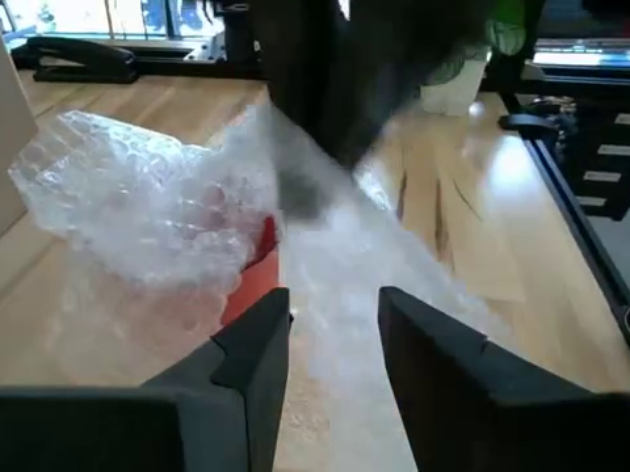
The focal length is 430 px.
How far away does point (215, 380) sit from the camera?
0.06 metres

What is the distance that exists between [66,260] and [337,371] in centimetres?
23.0

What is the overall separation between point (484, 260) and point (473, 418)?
11.36 inches

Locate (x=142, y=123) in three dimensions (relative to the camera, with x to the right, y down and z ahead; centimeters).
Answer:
(-21.2, -13.7, 50.9)

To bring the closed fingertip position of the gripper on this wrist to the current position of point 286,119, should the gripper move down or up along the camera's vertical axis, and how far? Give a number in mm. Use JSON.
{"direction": "up", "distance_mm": 56}

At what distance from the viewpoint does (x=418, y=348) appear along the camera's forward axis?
83 mm

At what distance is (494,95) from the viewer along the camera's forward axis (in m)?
0.61

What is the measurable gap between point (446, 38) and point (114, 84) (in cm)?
61.6

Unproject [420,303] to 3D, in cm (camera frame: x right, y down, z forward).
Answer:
(2.4, 1.5, 9.8)

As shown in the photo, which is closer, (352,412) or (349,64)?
(349,64)

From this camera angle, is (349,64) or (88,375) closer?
(349,64)

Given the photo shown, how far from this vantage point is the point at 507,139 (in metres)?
0.50

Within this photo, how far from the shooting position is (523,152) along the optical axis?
0.47 metres

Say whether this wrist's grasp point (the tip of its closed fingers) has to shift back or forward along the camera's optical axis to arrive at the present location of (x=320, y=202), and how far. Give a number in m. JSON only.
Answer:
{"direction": "forward", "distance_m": 0.026}

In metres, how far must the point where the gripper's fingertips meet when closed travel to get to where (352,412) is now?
0.14

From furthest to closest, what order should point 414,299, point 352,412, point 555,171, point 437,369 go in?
point 555,171
point 352,412
point 414,299
point 437,369

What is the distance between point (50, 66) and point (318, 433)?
2.312 feet

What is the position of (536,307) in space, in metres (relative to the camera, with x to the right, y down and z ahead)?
(0.149, 0.049, 0.294)

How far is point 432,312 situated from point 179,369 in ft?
0.18

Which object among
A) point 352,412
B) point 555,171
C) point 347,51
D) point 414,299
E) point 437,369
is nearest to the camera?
point 437,369

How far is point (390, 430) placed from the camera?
8.76 inches

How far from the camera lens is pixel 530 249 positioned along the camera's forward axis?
0.34 meters

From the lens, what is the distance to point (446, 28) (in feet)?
0.41

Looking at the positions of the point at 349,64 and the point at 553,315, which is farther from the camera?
the point at 553,315

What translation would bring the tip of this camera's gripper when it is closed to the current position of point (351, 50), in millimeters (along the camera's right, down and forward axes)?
(6, -73, 12)

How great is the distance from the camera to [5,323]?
27.1cm
